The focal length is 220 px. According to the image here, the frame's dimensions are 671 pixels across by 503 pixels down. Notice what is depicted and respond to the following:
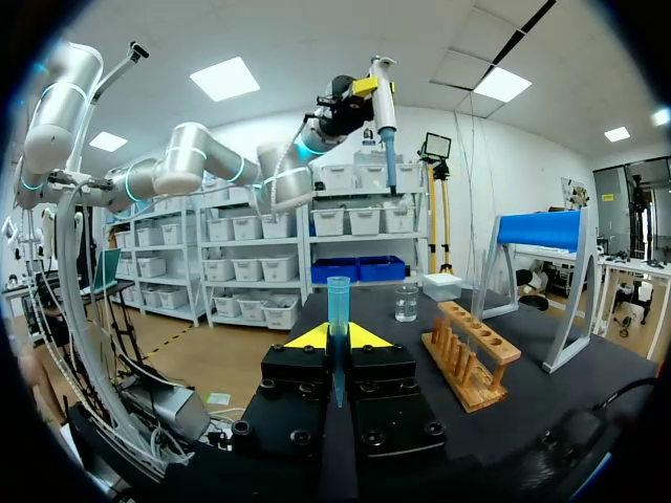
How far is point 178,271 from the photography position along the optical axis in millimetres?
2551

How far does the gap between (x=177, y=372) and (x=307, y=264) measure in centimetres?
153.0

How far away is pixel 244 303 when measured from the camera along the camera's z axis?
2.029 metres

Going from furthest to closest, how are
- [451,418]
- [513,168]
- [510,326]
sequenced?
[513,168], [510,326], [451,418]

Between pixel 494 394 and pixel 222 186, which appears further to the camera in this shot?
pixel 222 186

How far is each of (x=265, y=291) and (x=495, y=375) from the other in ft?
7.924

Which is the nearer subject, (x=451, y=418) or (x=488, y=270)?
(x=451, y=418)

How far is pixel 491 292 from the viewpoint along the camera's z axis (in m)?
0.647

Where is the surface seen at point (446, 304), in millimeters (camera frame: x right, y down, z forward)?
(218, 123, 407)

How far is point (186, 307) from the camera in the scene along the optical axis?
2.285 meters

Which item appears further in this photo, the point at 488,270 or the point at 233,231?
the point at 233,231

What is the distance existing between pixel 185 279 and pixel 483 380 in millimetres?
2841

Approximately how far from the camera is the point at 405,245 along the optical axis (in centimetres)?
248.8

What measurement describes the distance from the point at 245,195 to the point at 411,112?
2.280m

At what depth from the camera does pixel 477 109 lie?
7.286 ft

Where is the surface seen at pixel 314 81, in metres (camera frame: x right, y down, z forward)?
(-0.282, -1.767, 1.910)

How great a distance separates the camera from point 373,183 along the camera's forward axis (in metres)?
1.995

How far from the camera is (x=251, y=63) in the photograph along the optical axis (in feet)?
4.756

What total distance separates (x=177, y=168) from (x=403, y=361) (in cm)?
56.9

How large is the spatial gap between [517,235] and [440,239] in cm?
219.7

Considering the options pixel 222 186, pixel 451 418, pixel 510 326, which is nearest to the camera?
pixel 451 418

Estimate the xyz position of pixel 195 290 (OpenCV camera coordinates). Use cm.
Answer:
(-180.9, 58.1, 230.3)

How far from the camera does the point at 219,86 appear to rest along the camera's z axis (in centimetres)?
163.2
